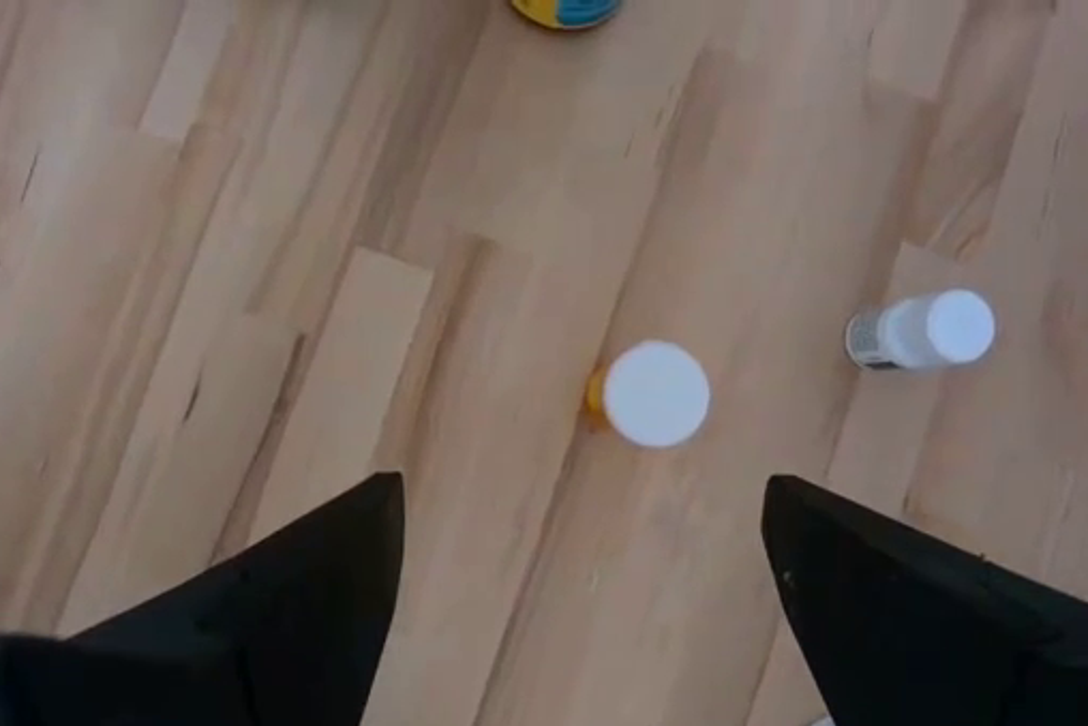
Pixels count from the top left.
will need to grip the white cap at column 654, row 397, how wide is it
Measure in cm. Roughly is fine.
It's about 5 centimetres across.
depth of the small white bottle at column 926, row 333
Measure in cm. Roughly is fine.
The camera is 31 centimetres from the small white bottle at column 926, row 333.
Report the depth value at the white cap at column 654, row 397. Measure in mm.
The depth is 293 millimetres.
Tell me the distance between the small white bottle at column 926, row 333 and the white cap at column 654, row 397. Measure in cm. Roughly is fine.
approx 13 centimetres
